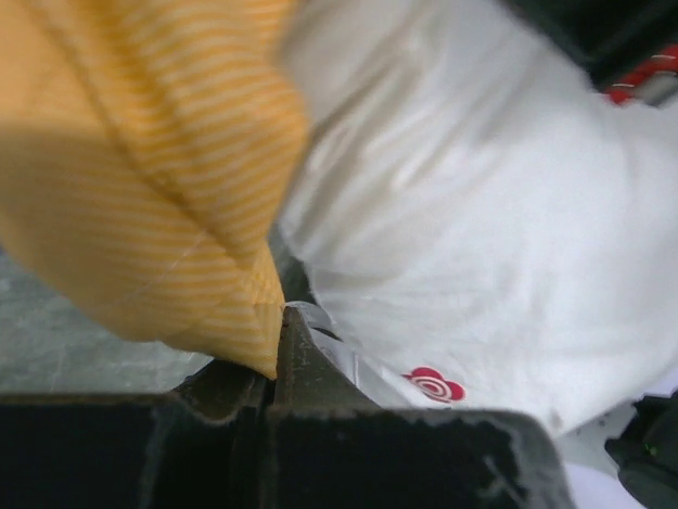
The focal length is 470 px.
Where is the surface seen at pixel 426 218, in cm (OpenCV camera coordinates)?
(3.8, -1.6, 20.9)

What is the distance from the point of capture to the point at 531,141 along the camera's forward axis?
0.203 metres

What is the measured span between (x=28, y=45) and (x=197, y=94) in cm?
3.6

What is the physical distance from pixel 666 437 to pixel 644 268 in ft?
0.665

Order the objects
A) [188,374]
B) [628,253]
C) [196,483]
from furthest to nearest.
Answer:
1. [188,374]
2. [628,253]
3. [196,483]

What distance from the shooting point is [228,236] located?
9.7 cm

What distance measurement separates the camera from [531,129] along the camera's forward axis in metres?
0.201

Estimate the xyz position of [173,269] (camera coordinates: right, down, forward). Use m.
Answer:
(-0.034, 0.003, 0.093)

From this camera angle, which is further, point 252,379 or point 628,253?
point 628,253

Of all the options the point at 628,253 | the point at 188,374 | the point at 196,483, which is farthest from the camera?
the point at 188,374

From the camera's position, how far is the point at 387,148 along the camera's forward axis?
196 mm

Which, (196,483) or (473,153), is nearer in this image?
(196,483)

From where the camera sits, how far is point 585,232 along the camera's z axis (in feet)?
0.746

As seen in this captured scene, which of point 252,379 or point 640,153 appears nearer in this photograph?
point 252,379

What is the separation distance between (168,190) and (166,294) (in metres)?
0.021

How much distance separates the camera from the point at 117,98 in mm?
90

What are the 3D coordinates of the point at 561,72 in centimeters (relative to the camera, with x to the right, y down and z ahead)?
(8.8, -7.3, 19.4)

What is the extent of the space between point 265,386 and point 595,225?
0.196m

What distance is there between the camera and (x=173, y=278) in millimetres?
94

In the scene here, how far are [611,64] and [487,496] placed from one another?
5.52 inches

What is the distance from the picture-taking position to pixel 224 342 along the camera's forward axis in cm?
9.7

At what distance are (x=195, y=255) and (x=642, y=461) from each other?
0.405 meters

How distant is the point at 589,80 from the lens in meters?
0.138
